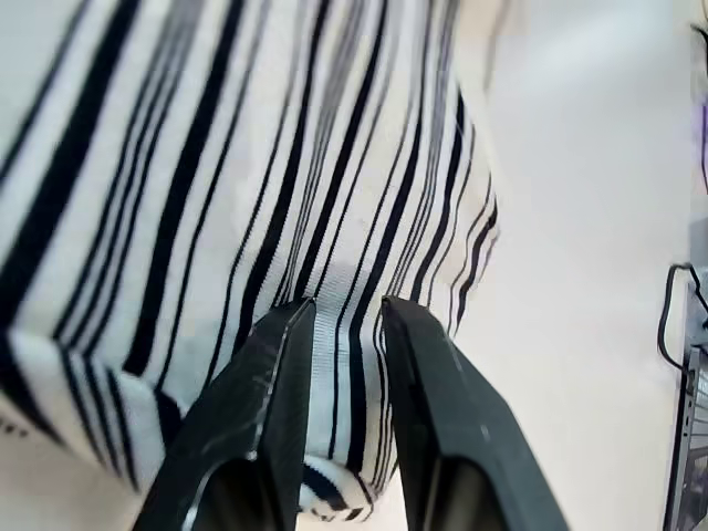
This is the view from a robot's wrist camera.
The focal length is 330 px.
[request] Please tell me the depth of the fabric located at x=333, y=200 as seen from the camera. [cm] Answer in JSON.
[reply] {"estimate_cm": 10.0}
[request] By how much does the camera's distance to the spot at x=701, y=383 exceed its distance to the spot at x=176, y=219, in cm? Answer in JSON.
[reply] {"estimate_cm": 32.1}
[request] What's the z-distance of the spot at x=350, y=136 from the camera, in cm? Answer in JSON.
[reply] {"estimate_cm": 10.0}
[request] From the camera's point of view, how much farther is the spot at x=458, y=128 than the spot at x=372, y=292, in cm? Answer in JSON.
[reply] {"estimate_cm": 2.1}
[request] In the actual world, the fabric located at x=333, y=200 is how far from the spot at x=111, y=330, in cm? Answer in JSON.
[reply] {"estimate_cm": 6.4}
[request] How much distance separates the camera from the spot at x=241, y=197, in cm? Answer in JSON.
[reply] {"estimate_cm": 8.3}
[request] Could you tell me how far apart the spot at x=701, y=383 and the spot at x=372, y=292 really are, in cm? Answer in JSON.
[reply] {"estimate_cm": 51.6}
